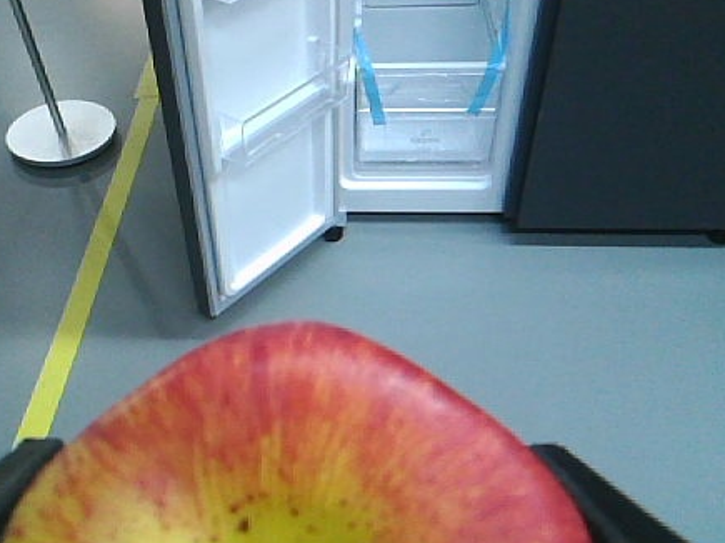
Determine whether the spot at pixel (485,313) is positioned farther from the camera than the apple @ (290,540). yes
Distance from camera: which is greater, the spot at pixel (387,398) or the spot at pixel (455,142)? My answer is the spot at pixel (455,142).
Would you say the spot at pixel (564,232) lies more than 0.96 metres from where the camera is? yes
Which one is less deep in the scene, the spot at pixel (54,298) or the spot at pixel (579,482)? The spot at pixel (579,482) is closest.
Estimate the camera's range to the spot at pixel (89,303). Roughly is fine. That's 1.6 metres.
need distance the spot at pixel (564,232) to the spot at pixel (387,398)
Roughly is fine. Somewhere around 1.8 metres.
